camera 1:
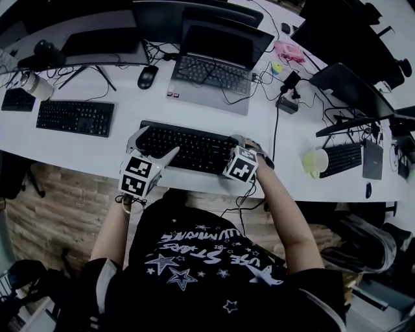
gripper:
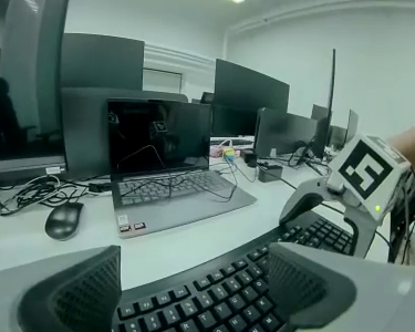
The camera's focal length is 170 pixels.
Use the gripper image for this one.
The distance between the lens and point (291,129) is 91 cm.
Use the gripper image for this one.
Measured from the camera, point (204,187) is 44 cm away.
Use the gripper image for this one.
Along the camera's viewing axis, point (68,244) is 20 cm out.
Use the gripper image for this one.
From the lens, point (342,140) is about 165 cm away.
